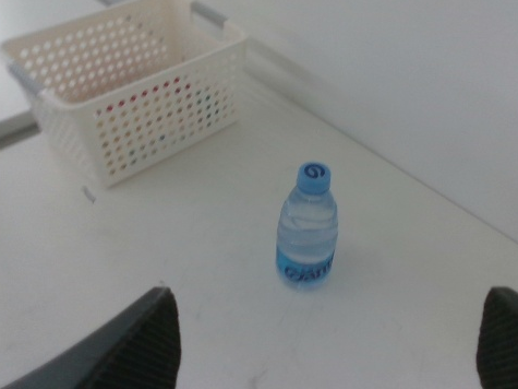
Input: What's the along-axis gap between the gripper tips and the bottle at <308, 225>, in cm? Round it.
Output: 33
